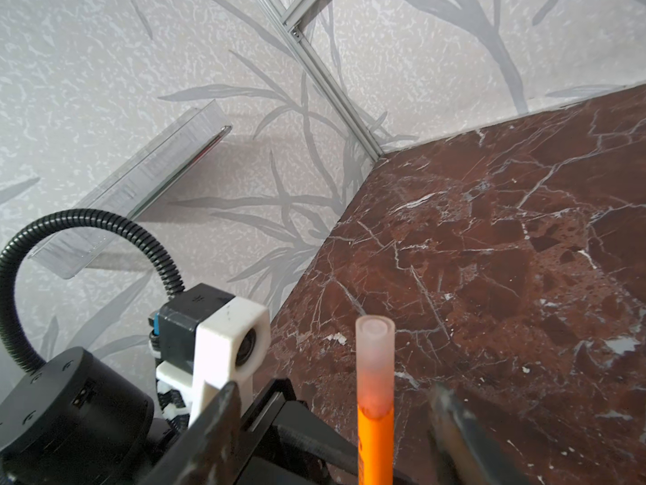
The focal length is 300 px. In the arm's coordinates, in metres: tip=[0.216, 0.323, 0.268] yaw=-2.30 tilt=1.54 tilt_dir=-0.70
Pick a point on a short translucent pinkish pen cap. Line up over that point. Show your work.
Short translucent pinkish pen cap: pixel (375, 328)
Going straight down, the gripper lands: below the image
Error right in the image ≈ 0.012 m
Error up in the image ≈ 0.028 m
Image right, in the arm's axes = (cos(yaw), sin(yaw)) = (cos(-2.30), sin(-2.30)) = (-0.666, -0.746)
Image up, in the arm's axes = (-sin(yaw), cos(yaw)) = (0.746, -0.666)
Move = error right × image right + error up × image up = 0.012 × (-0.666, -0.746) + 0.028 × (0.746, -0.666) = (0.013, -0.028) m
Target = tip + move = (0.216, 0.323) + (0.013, -0.028) = (0.229, 0.295) m
Distance to move = √(0.013² + (-0.028)²) = 0.031 m
Lined up before moving (within 0.02 m)? 0.031 ≥ 0.02, so no
